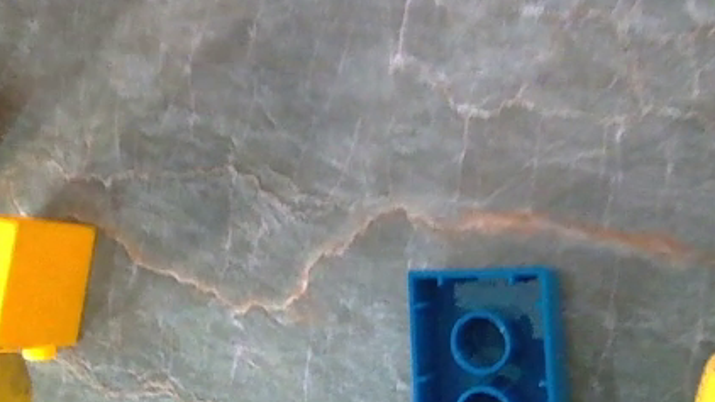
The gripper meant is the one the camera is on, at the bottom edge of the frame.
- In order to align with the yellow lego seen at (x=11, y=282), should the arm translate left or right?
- Left, judging by the image.
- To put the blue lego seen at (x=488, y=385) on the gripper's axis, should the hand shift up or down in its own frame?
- In the end effector's frame, the vertical direction toward the blue lego seen at (x=488, y=385) is down.
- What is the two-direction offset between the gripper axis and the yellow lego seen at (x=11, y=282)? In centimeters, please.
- Move the gripper 10.4 centimeters left and 5.1 centimeters down.
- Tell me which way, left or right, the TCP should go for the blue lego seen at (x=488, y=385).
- Right, I think.
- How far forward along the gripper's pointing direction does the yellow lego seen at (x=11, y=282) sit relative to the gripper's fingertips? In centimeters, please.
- Something like 8.7 centimeters.
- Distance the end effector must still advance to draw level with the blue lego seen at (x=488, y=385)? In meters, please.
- Estimated 0.037 meters.
